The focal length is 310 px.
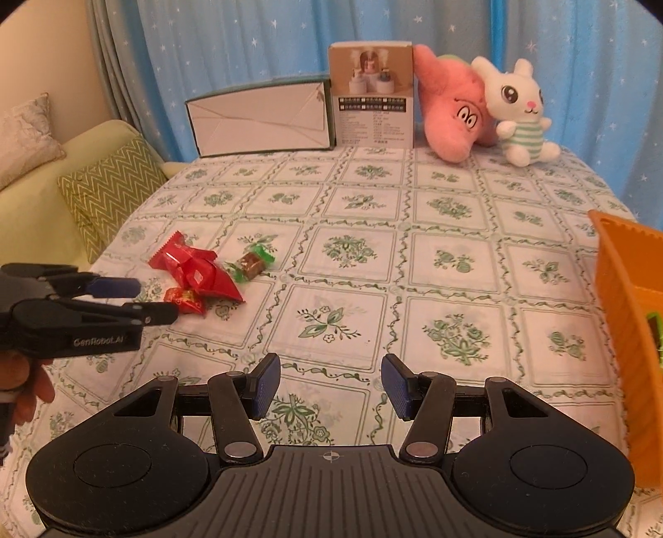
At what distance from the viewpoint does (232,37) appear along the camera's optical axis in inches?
27.58

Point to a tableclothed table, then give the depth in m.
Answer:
(373, 248), 0.303 m

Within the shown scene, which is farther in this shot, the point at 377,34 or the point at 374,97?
the point at 377,34

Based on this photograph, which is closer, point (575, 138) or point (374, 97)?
point (374, 97)

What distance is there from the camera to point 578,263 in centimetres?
25.7

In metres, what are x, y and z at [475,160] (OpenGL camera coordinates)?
(0.236, 0.204, -0.436)

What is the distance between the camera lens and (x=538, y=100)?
345 millimetres

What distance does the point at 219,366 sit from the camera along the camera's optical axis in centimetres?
22.5

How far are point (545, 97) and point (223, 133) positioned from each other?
683 mm

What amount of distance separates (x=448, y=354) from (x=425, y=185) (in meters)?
0.249

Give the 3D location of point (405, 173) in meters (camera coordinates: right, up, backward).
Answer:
(0.107, 0.158, -0.407)

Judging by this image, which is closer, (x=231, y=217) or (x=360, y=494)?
(x=360, y=494)

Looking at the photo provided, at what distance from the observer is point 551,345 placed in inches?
7.91

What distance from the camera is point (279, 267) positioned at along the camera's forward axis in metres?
0.298

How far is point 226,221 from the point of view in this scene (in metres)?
0.364

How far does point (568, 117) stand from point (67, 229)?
5.335 ft

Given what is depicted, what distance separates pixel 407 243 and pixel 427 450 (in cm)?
26.5

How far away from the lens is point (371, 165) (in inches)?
17.18
